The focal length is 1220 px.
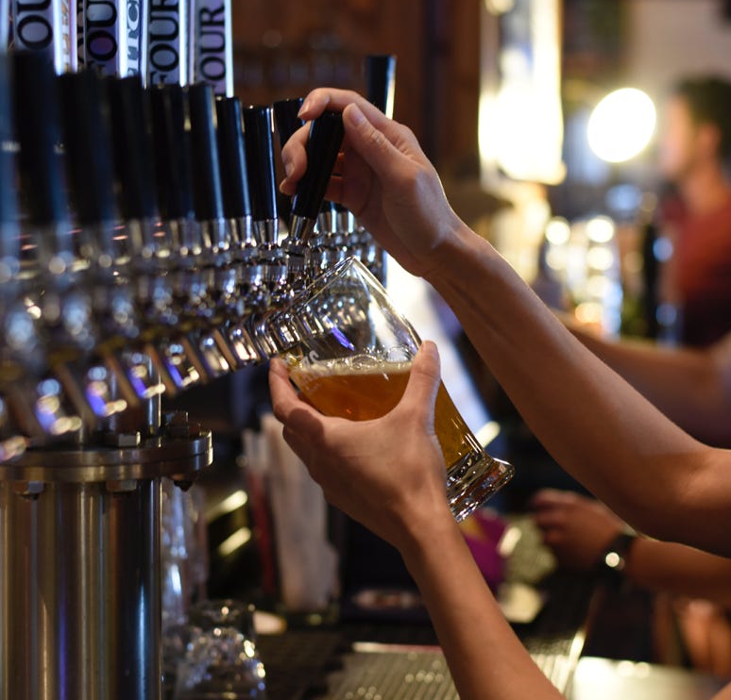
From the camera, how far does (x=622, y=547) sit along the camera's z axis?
2.10 metres

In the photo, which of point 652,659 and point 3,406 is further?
point 652,659

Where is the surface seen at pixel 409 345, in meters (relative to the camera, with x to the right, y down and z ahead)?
(0.04, 0.00, 1.19)

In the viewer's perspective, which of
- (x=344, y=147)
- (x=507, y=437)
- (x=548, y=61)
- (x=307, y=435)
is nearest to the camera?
(x=307, y=435)

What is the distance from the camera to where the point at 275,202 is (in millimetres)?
1014

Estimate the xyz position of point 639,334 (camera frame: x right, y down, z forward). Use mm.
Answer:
(1082, -61, 4821)

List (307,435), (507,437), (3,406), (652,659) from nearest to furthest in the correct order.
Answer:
(3,406) < (307,435) < (652,659) < (507,437)

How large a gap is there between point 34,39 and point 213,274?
0.69 ft

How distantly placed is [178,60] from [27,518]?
16.0 inches

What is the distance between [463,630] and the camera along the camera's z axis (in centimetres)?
97

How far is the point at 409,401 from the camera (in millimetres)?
1018

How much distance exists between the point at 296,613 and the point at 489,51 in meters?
3.01

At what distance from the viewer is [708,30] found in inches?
487

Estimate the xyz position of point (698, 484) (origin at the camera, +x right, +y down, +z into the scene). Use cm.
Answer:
(37, 15, 137)

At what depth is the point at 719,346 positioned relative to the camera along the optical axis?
17.1 feet

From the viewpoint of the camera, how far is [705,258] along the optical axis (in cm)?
554

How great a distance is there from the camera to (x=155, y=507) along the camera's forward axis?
1.01m

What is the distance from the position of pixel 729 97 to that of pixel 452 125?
2.24m

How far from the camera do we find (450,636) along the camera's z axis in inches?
38.4

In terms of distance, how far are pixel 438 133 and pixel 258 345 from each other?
3339mm

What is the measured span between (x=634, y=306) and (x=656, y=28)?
26.7ft

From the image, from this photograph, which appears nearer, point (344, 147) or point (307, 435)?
point (307, 435)

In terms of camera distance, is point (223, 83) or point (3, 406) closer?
point (3, 406)
